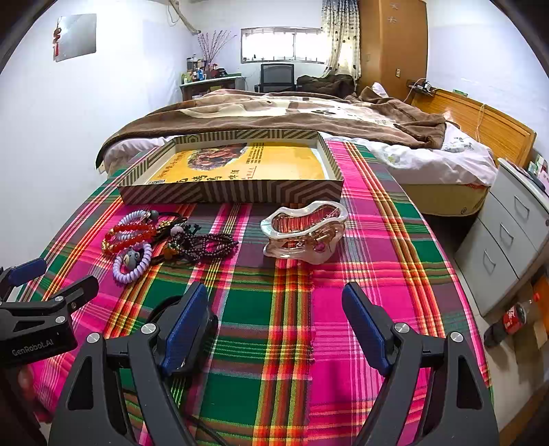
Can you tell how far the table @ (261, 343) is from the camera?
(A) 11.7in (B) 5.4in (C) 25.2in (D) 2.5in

B

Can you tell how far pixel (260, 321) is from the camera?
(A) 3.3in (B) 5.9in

B

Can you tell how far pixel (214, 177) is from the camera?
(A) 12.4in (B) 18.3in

A

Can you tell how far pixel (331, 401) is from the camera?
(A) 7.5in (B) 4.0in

B

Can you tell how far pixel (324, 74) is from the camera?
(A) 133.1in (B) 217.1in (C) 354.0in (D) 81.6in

D

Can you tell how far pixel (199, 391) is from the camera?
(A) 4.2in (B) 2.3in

A

